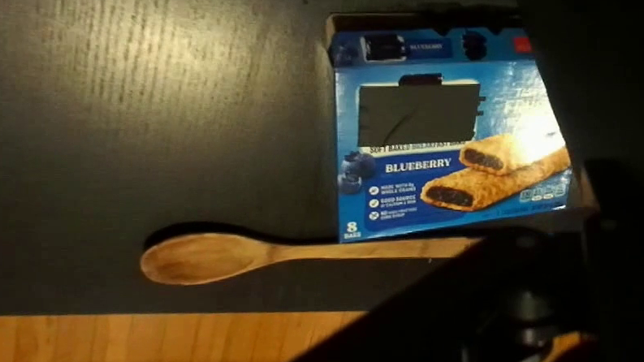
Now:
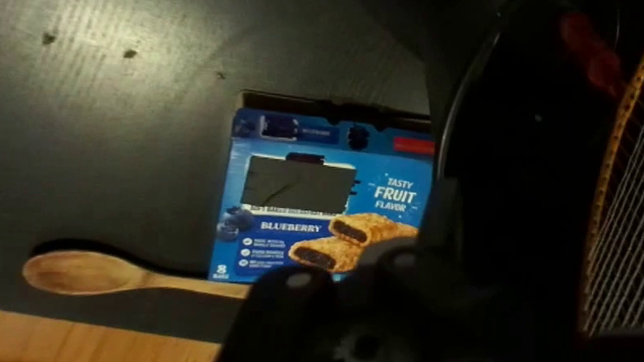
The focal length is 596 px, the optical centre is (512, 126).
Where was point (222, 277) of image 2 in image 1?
[354, 237]
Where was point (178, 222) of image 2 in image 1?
[291, 184]
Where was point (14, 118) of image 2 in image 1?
[87, 93]
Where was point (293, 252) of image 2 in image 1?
[425, 194]
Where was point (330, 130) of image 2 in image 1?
[441, 42]
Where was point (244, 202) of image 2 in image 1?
[362, 145]
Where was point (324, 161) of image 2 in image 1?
[442, 80]
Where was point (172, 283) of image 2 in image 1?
[300, 254]
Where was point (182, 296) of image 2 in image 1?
[312, 266]
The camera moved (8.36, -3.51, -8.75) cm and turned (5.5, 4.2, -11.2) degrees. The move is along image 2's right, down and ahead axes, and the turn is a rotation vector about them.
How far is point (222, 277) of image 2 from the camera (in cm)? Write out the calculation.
In image 1: (354, 237)
Lens distortion: small
Corrected for the turn = (354, 237) rotated by (-5.5, -4.2, 11.2) degrees = (277, 262)
Parallax in x = 277 - 222 = 55 px
Pixels from centre = 277 - 512 = -235 px
Depth = (focal length · move right - pixels from centre · move ahead) / parallax = (596 · 8.36 - (-235) · (-8.75)) / 55 = (4982.56 - 2056.25) / 55 = 2926.31 / 55 = 53.2 cm
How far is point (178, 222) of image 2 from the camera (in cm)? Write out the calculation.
In image 1: (291, 184)
Lens distortion: small
Corrected for the turn = (291, 184) rotated by (-5.5, -4.2, 11.2) degrees = (224, 194)
Parallax in x = 224 - 178 = 46 px
Pixels from centre = 224 - 512 = -288 px
Depth = (focal length · move right - pixels from centre · move ahead) / parallax = (596 · 8.36 - (-288) · (-8.75)) / 46 = (4982.56 - 2520) / 46 = 2462.56 / 46 = 53.5 cm
